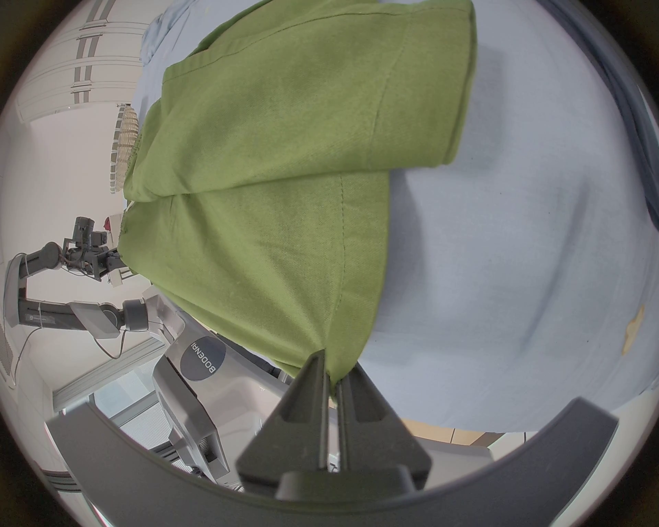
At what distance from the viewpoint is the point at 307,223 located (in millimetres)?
82

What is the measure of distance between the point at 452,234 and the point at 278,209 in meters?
0.081

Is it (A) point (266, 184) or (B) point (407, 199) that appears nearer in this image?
(B) point (407, 199)

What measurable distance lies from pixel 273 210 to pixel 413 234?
0.225 ft

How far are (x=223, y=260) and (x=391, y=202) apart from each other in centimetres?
11.5

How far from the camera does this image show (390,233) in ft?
0.244

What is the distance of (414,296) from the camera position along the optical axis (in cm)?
7.6

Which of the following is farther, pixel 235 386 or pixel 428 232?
pixel 235 386

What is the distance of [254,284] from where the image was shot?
10.8cm

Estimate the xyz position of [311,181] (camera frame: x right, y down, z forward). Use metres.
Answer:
(-0.008, -0.037, 0.076)

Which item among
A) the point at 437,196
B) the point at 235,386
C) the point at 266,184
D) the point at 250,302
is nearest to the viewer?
the point at 437,196

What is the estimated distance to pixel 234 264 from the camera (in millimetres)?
113

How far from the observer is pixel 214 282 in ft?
0.395

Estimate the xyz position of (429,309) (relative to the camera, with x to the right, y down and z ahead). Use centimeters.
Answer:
(4.6, 2.1, 7.4)

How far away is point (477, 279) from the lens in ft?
0.200

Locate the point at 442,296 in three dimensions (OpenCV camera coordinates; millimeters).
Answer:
(50, 15, 70)

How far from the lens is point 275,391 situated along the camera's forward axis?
0.572 feet

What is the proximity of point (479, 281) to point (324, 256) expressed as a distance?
70mm

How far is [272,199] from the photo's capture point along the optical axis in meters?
0.087

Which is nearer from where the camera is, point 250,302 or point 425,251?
point 425,251

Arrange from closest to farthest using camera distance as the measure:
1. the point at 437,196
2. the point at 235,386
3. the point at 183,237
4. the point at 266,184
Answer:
the point at 437,196 < the point at 266,184 < the point at 183,237 < the point at 235,386

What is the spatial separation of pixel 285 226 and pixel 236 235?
0.040 metres

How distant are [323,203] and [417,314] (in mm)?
68
